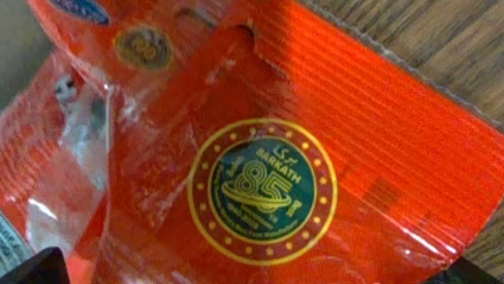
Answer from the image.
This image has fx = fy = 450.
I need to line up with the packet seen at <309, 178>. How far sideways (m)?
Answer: 0.013 m to the right or so.
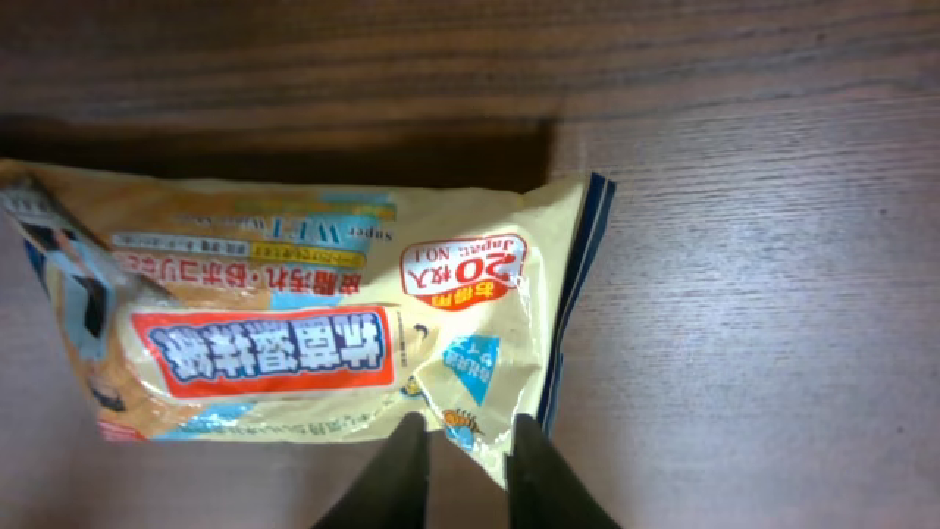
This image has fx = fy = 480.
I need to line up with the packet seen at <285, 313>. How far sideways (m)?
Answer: 0.058 m to the left or so.
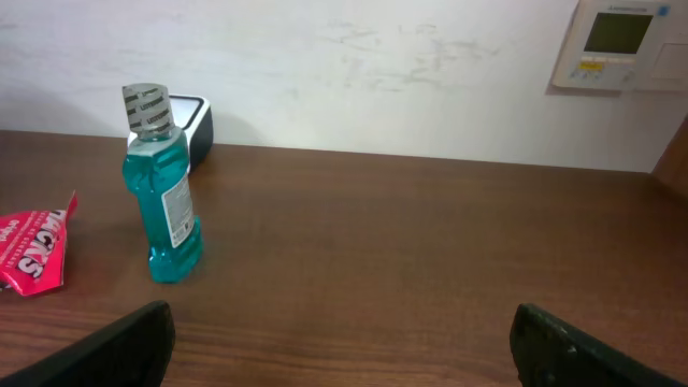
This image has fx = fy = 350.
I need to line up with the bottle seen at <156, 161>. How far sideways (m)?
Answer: 0.146 m to the left or so.
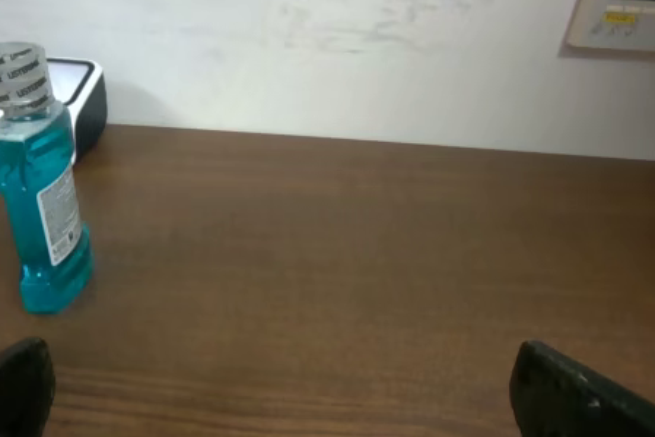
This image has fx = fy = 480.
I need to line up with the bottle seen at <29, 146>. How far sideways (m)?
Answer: 0.145 m to the left or so.
